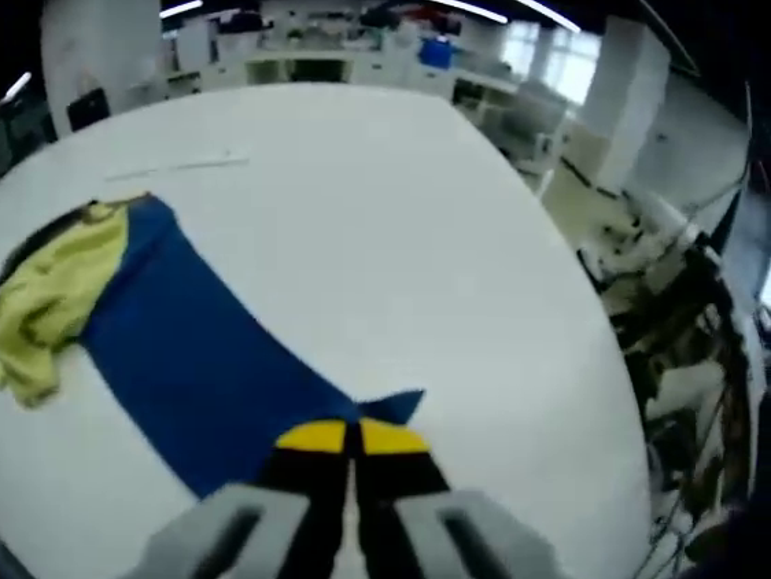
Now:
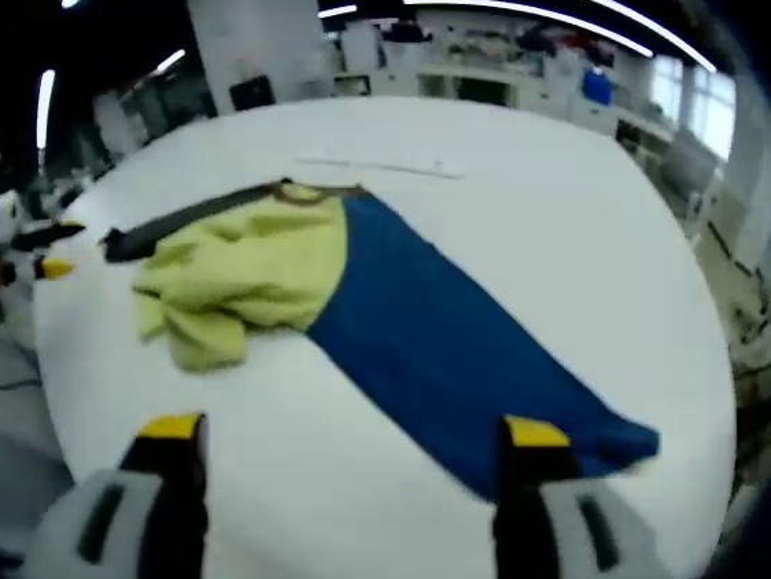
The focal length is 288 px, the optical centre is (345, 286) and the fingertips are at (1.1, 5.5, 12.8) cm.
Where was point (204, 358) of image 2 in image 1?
[31, 393]
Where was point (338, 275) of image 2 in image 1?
[107, 284]
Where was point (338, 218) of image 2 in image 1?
[120, 231]
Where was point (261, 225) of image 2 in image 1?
[65, 252]
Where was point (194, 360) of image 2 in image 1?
[26, 396]
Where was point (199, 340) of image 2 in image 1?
[26, 377]
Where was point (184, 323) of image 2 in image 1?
[15, 364]
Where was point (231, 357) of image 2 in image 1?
[49, 386]
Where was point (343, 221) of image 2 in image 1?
[124, 233]
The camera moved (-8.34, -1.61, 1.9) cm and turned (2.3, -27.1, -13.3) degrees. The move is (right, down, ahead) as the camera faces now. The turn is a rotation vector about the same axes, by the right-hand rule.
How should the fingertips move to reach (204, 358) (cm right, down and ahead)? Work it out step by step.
Match in image 1: (31, 393)
Lens distortion: significant, but it mostly cancels in the depth
With the camera's turn undone = (31, 393) rotated by (-2.3, 27.1, 13.3) degrees = (225, 332)
Disparity in y = 332 - 358 = -26 px
Pixels from centre = 332 - 286 = 46 px
Depth = (focal length * move down - pixels from centre * move ahead) / disparity = (288 * (-1.61) - 46 * 1.9) / (-26) = (-463.68 - 87.4) / (-26) = -551.08 / (-26) = 21.2 cm
Right of the camera ~ -11.6 cm
Down from the camera ~ 6.0 cm
From the fingertips = (right, down, depth) - fingertips = (-11.6, 6.0, 21.2) - (1.1, 5.5, 12.8) = (-12.7, 0.5, 8.4) cm
Between the fingers? no
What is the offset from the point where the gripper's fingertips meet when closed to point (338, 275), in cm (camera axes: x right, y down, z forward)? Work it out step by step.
Match in image 1: (107, 284)
Lens distortion: too large to triangulate
Depth by eye ~ 25.8 cm
Right of the camera = (x - centre x) * depth / focal length = (338 - 345) * 25.8 / 288 = -0.6 cm
Down from the camera = (y - centre y) * depth / focal length = (275 - 286) * 25.8 / 288 = -1.0 cm
From the fingertips = (right, down, depth) - fingertips = (-0.6, -1.0, 25.8) - (1.1, 5.5, 12.8) = (-1.7, -6.5, 13.0) cm
Between the fingers? no
